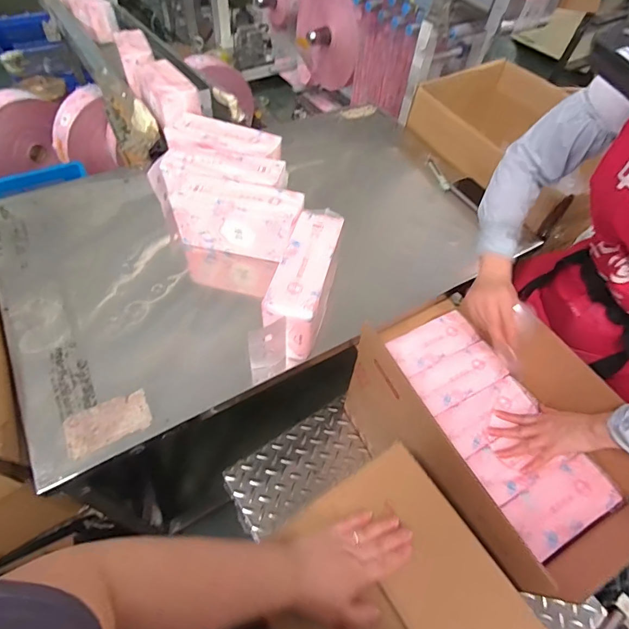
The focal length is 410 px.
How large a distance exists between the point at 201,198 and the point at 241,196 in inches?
3.15

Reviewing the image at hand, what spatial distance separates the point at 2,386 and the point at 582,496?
0.98m

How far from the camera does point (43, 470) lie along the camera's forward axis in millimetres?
627

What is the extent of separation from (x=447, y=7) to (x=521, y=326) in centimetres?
136.5

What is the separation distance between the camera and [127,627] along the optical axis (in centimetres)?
34.2

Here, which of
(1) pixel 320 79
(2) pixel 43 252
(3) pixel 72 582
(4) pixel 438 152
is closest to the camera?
(3) pixel 72 582

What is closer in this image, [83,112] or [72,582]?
[72,582]

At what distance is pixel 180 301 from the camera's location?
80.9cm

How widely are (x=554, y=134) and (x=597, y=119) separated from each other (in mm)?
61

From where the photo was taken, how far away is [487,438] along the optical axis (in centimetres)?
75.1

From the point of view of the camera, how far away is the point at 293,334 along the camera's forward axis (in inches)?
27.78

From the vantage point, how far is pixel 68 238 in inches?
35.84

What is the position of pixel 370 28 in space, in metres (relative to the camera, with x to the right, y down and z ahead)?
(0.264, -1.357, 1.923)

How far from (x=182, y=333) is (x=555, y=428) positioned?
0.69m

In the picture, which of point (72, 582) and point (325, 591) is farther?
point (325, 591)

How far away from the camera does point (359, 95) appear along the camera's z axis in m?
2.17

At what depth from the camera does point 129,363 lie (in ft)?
2.44

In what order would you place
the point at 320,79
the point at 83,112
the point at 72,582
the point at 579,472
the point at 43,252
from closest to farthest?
the point at 72,582, the point at 579,472, the point at 43,252, the point at 83,112, the point at 320,79

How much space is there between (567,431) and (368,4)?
6.563ft

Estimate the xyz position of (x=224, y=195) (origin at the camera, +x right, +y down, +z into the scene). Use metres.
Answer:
(-0.186, -0.246, 0.841)

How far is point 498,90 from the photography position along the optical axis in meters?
1.40

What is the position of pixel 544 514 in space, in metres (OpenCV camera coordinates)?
(0.371, 0.323, 0.667)

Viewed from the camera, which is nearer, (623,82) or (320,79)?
(623,82)
